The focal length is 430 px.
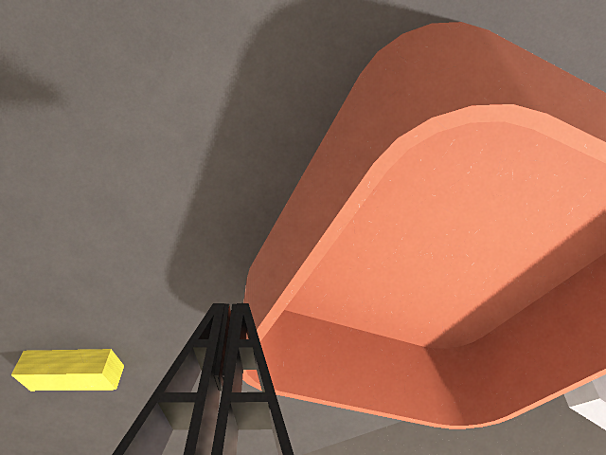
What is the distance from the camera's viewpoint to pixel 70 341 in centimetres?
38.0

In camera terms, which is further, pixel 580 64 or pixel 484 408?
pixel 484 408

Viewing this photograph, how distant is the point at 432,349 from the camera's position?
36.8 centimetres

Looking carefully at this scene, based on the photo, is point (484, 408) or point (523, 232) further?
point (484, 408)

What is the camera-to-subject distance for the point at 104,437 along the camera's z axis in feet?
1.82

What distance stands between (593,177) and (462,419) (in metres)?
0.20

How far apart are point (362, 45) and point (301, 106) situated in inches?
1.58

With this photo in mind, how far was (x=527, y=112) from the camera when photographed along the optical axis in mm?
136

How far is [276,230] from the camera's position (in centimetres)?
26.1

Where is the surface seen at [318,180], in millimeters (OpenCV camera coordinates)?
(8, -23, 209)

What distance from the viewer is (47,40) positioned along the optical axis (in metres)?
0.19

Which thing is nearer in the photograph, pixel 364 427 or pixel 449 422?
pixel 449 422

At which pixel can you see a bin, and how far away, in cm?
(443,239), 27.2 cm

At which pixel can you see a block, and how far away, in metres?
(68,370), 0.376 metres

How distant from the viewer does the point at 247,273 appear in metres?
0.31

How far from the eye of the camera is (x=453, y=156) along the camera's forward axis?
22.7 centimetres

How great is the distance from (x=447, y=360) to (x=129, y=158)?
290 millimetres

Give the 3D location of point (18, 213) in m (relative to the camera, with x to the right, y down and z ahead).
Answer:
(-0.176, -0.009, 0.267)

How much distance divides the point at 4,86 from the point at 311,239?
16.4 cm
